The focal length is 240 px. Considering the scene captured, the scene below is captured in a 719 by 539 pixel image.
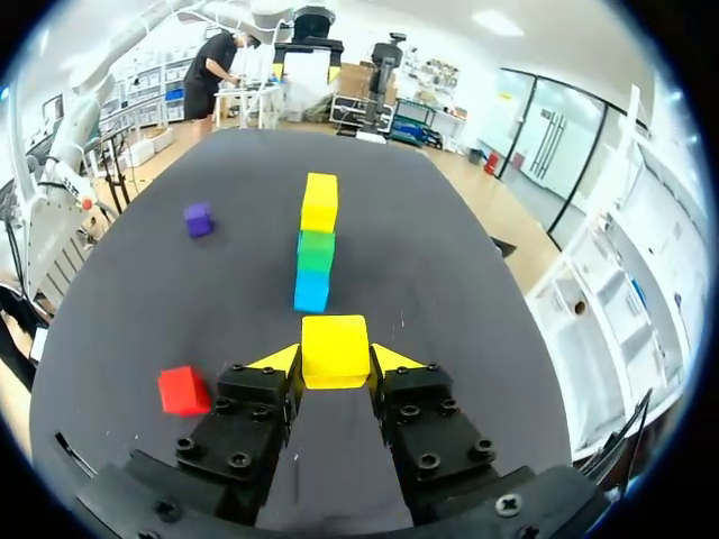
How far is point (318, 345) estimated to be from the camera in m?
0.105

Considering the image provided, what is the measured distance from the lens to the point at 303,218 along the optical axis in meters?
0.210

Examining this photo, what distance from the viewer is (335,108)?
9.747 feet

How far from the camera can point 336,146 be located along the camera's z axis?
1.847 ft

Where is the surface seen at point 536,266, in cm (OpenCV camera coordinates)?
(185.0, 4.5, 174.9)

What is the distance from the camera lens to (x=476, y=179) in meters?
2.990

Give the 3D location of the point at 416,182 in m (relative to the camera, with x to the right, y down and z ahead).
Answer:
(0.157, -0.176, 0.489)

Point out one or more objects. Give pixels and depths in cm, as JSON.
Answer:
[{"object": "yellow cube", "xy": [335, 349], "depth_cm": 10.5}]

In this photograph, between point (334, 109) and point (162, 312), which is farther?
point (334, 109)

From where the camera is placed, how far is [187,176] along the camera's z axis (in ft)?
1.205

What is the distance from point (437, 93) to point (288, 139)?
3736mm

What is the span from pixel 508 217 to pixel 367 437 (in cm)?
302.0

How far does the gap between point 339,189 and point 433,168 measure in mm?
338

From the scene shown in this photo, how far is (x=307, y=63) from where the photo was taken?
2.696m

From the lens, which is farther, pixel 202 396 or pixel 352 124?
pixel 352 124

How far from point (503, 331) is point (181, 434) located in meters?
0.356

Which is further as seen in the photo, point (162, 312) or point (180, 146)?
point (180, 146)

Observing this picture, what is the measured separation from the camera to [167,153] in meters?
2.201
